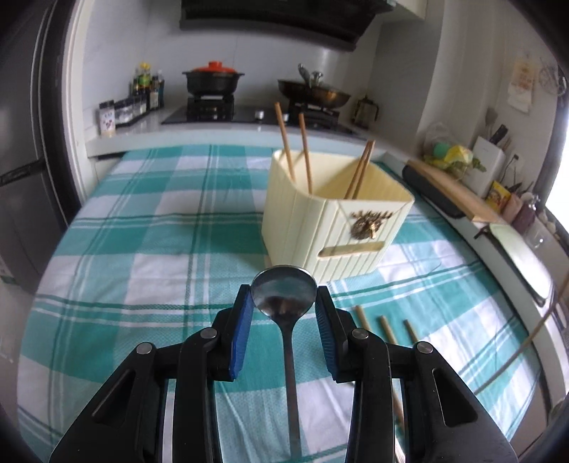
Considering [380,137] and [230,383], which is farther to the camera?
[380,137]

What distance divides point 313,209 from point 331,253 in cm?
6.9

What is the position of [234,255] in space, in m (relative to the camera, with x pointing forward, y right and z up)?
(0.287, -0.064, -0.026)

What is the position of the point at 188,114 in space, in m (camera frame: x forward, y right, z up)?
(0.662, -0.345, 0.443)

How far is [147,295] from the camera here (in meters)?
0.213

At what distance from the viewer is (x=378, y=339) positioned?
7.1 cm

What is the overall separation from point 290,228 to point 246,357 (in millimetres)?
137

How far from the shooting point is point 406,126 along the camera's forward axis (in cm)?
81.6

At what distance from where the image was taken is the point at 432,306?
267 millimetres

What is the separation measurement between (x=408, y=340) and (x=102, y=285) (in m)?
0.391

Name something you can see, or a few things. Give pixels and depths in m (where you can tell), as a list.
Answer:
- steel spoon (284, 285): 0.116 m
- cream utensil holder (369, 199)
- table (142, 249): 0.262 m

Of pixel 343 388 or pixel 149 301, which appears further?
pixel 149 301

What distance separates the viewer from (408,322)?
0.240 metres

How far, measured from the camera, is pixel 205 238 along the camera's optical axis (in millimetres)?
302

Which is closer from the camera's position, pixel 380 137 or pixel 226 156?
pixel 226 156

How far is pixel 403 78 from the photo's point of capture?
0.748m

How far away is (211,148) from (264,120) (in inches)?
9.36

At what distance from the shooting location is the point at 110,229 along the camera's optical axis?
27.5 centimetres
